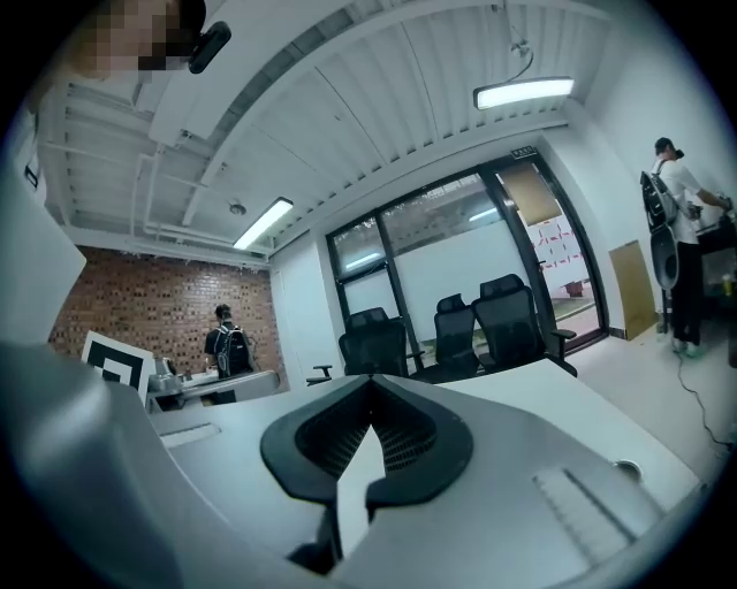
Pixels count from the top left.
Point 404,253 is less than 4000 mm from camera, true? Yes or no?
yes

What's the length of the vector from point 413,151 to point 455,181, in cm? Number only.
67.4

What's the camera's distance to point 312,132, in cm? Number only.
127.1

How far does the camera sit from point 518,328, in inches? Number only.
39.9

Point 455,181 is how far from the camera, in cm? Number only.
193.5

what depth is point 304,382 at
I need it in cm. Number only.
243.5

